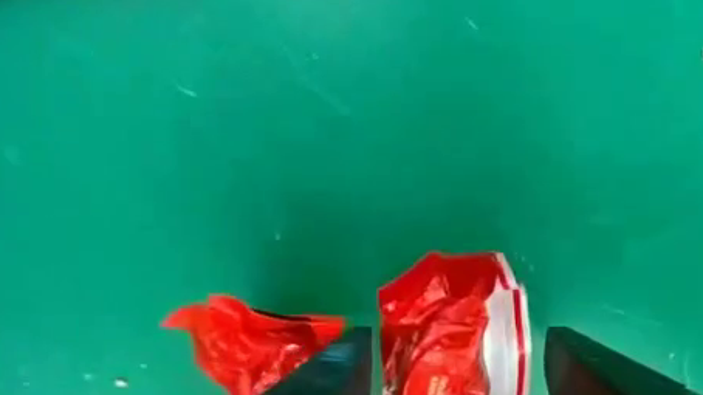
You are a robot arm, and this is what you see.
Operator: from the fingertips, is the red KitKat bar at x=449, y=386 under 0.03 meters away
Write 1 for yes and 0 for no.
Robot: 1
